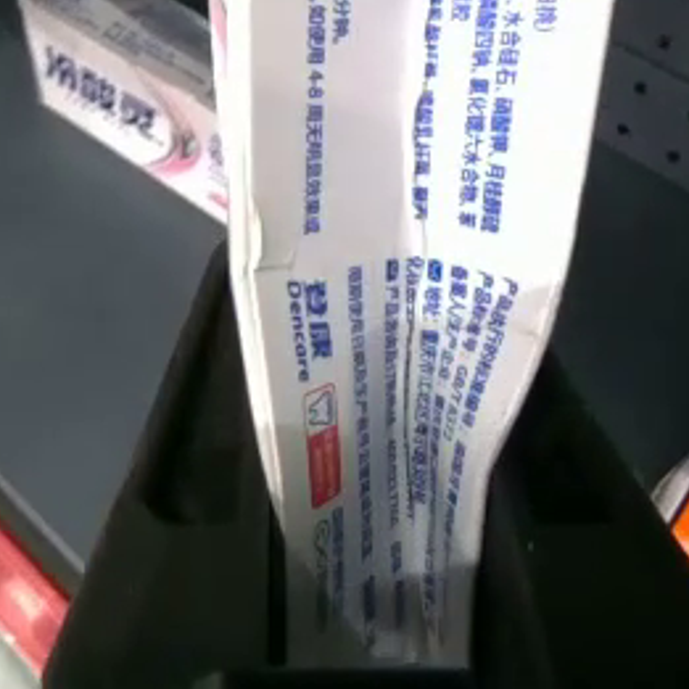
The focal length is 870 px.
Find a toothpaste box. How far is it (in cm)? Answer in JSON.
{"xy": [117, 40], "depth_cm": 36.1}
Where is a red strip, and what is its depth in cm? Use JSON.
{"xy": [22, 603], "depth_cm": 30.5}
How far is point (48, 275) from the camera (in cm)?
36.5
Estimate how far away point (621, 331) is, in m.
0.348
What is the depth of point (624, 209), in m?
0.377
